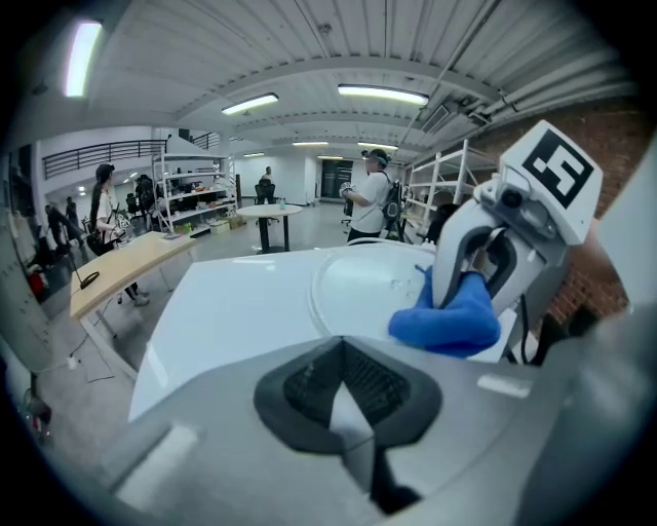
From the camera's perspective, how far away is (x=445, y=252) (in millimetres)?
117

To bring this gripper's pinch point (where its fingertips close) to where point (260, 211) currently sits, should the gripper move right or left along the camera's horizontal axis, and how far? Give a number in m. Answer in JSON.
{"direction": "left", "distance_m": 1.031}

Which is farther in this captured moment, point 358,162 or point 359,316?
point 358,162

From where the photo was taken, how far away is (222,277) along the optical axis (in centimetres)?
18.4

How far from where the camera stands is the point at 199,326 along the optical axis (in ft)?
0.373

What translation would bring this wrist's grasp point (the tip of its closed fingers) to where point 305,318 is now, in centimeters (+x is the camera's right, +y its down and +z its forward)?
(-3.7, 0.5, 3.4)

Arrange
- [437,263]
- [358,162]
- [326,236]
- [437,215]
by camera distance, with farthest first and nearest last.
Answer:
[358,162] > [326,236] > [437,215] > [437,263]

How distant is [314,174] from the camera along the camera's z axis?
5067mm

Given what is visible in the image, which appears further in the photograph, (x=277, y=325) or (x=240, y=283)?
(x=240, y=283)

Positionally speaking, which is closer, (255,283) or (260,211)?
(255,283)

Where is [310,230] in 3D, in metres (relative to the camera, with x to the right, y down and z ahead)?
(-0.593, -0.718, 3.670)

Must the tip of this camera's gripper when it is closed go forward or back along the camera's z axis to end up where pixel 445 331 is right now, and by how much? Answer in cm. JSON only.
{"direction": "back", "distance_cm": 2.8}

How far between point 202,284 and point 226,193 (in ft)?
14.930

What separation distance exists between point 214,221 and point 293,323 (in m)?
4.577

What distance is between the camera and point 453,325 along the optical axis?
7.8cm

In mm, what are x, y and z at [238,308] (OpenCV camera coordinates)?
(-102, 52, 144)

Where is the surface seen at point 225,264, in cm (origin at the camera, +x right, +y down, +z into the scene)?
(-17.5, 0.7, 21.5)

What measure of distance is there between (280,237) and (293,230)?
1.435 feet

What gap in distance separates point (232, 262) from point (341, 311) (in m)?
0.192

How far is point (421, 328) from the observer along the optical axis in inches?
3.66

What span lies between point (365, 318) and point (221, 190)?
176.32 inches

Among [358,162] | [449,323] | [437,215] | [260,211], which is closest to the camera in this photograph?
[449,323]

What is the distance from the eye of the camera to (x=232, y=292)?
164 mm

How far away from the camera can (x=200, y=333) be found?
0.108 m

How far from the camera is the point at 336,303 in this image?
0.531 feet

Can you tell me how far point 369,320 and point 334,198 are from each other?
5.736 meters

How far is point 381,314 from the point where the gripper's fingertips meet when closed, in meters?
0.056
